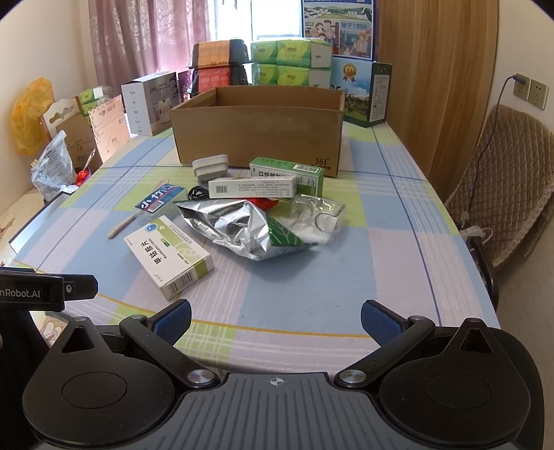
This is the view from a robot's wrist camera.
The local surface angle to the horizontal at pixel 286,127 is 88 degrees.
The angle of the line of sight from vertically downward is 50 degrees.
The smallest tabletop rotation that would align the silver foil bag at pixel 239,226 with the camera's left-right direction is 35 degrees.
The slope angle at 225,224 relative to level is 43 degrees.
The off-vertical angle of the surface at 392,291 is 90 degrees.
